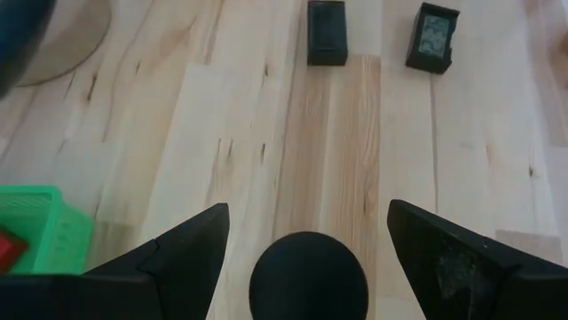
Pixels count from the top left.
> Gripper aimed at the small black block @ [328, 27], within 3.9 centimetres? (yes/no)
No.
> In the wrist camera image, does the gripper need to move up or down to point straight at the green bin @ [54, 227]?
Down.
> how far forward must the claw go to be level with the green bin
[cm]
Around 4.5 centimetres.
> What advance is still needed to bring the fingertips level with the small black block @ [328, 27]? [cm]
Around 18.5 centimetres.
> How much lateral travel brings the tool tip in line with the green bin? [cm]
Left: 14.5 centimetres.
